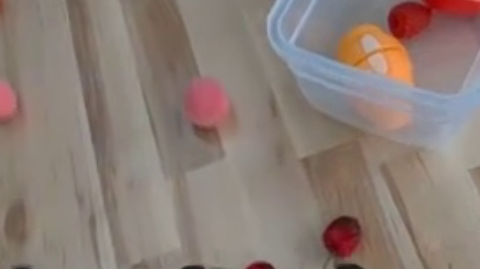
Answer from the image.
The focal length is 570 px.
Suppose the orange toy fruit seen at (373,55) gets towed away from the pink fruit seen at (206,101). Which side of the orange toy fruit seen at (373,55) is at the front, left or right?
Right
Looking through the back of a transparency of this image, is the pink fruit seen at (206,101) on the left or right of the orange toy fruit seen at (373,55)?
Right
